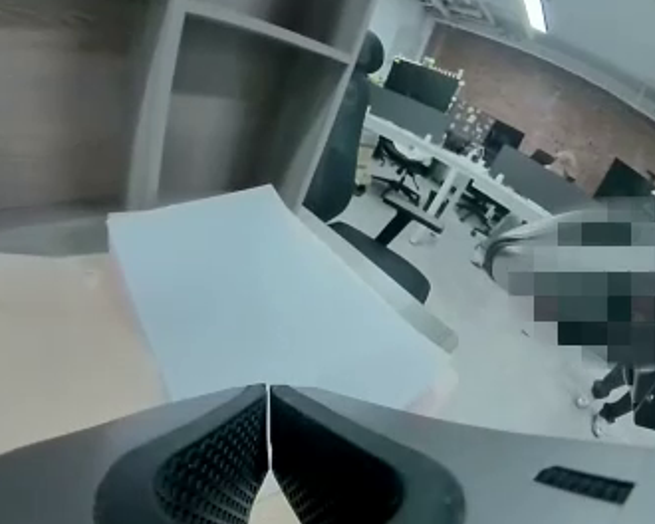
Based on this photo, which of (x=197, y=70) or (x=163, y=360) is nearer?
(x=163, y=360)

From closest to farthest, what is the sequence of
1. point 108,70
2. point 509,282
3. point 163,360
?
point 509,282, point 163,360, point 108,70

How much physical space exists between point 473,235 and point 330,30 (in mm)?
3307

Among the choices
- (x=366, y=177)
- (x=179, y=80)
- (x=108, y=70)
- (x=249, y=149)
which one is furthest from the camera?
(x=366, y=177)

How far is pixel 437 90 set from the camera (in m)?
2.09

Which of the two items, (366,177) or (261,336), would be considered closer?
(261,336)

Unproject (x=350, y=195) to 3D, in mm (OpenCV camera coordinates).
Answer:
(93, -258, 1165)

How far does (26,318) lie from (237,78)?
0.42 m

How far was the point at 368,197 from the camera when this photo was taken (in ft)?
9.85

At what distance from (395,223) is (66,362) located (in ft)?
3.67

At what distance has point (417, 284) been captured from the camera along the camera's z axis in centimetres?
107.0

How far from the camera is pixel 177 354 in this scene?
0.24 m

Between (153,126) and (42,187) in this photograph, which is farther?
(42,187)

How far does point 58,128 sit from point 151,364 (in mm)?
313

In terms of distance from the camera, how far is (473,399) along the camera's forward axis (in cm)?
147.4

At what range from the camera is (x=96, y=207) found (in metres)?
0.34

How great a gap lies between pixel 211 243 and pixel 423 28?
566.4cm

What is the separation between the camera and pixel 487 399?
1.51 meters

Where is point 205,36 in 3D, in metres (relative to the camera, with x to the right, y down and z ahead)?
(-0.154, -0.308, 0.319)

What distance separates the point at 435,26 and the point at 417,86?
3.34 metres

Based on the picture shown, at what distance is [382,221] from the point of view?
264.4 cm

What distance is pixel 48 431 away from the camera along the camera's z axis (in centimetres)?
13.7

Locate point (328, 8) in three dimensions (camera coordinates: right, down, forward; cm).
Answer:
(1.7, -37.1, 36.1)
